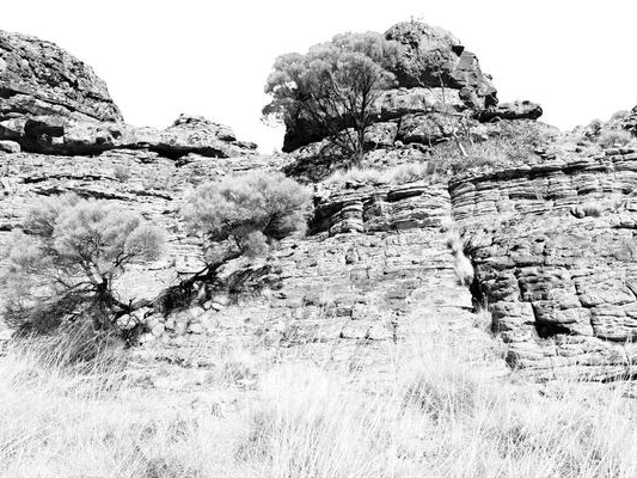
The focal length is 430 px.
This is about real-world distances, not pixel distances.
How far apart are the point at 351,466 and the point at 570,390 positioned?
10.7 ft

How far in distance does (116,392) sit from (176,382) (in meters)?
1.43

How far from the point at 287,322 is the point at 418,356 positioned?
413 centimetres

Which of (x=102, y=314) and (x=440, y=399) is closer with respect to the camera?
(x=440, y=399)

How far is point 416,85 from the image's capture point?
1122 inches

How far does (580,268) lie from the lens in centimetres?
758

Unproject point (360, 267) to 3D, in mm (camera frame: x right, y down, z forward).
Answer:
(968, 651, 9940)

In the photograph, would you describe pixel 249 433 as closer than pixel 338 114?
Yes

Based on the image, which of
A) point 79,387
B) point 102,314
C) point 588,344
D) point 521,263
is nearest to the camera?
point 79,387

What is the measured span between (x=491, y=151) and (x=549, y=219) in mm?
4704

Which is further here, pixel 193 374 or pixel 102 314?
pixel 102 314

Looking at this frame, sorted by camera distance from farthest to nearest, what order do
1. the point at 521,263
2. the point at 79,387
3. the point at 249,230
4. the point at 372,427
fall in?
the point at 249,230 > the point at 521,263 > the point at 79,387 > the point at 372,427

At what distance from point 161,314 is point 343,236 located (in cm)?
493

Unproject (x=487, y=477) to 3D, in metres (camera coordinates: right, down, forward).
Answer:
(1.09, 1.55, 2.79)

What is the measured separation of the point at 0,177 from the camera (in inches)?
796

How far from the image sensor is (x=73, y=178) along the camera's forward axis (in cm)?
1824

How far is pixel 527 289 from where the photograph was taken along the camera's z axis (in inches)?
299

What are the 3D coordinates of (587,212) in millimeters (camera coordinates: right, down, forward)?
(5848, -586, 9372)

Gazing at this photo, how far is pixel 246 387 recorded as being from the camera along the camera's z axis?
5.54 m

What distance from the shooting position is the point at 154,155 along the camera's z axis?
87.8 feet

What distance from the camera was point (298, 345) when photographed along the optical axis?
7575 mm

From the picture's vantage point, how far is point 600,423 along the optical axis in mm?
3639

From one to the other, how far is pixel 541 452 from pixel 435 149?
18.5 m
